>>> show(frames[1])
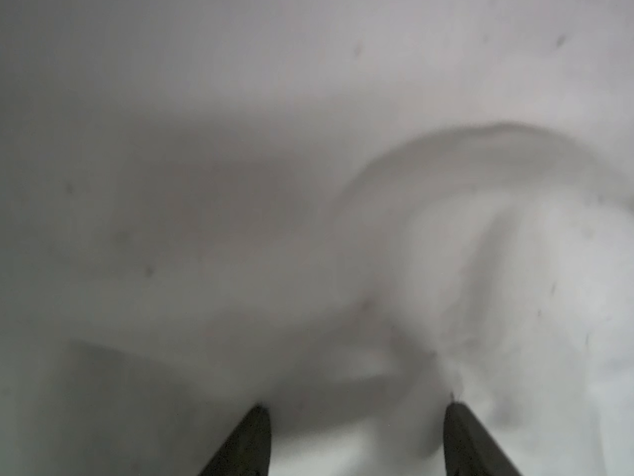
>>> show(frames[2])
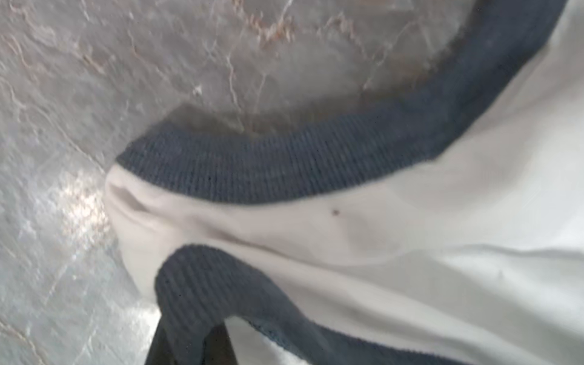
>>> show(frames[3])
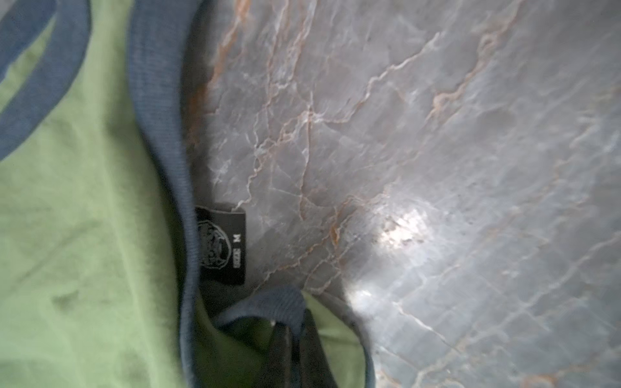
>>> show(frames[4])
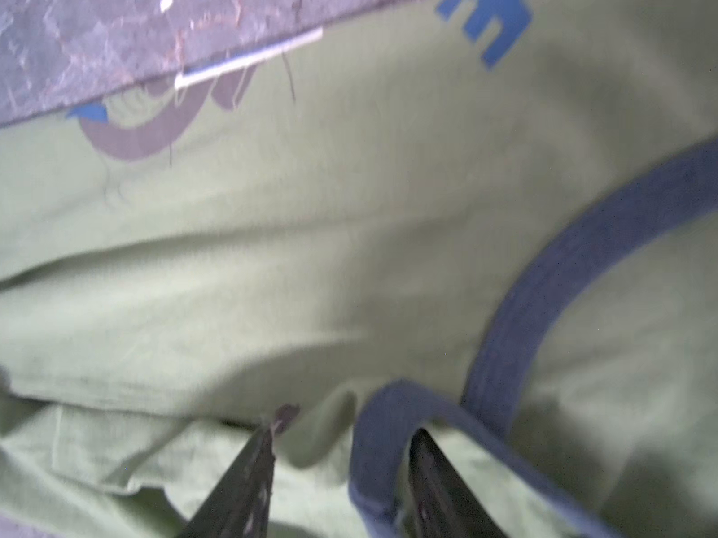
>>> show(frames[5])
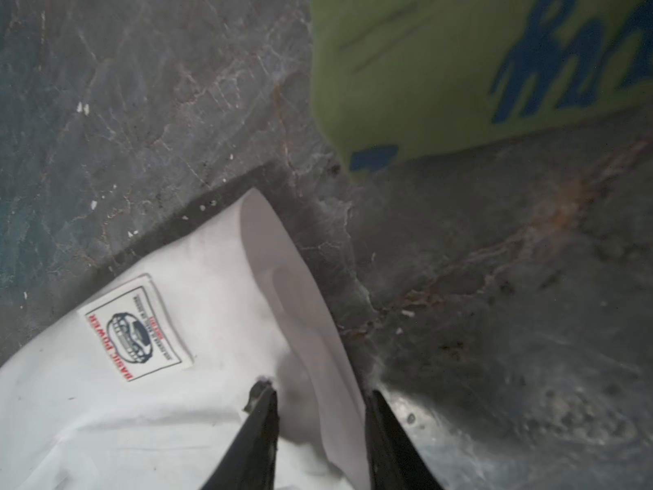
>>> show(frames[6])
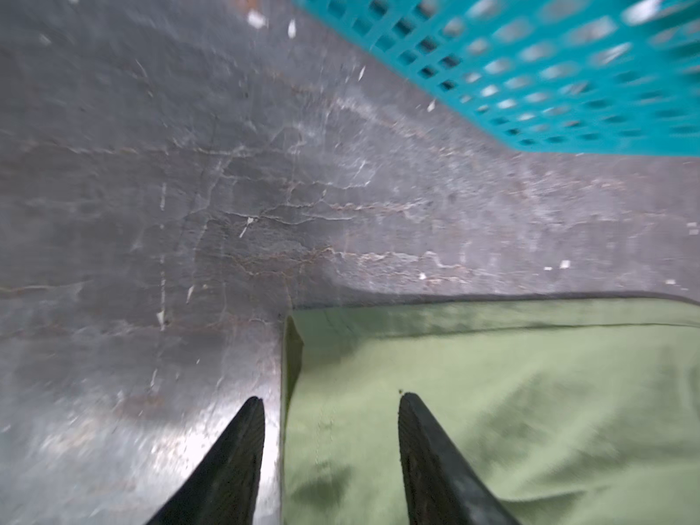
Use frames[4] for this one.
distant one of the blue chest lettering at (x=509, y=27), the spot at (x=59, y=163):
The spot at (x=59, y=163)
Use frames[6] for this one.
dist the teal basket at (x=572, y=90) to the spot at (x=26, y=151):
7.5 in
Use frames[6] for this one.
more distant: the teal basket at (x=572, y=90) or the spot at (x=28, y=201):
The teal basket at (x=572, y=90)
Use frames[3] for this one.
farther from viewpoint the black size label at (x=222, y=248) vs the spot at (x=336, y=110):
The black size label at (x=222, y=248)
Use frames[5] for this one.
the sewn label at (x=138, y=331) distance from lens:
4.6 in
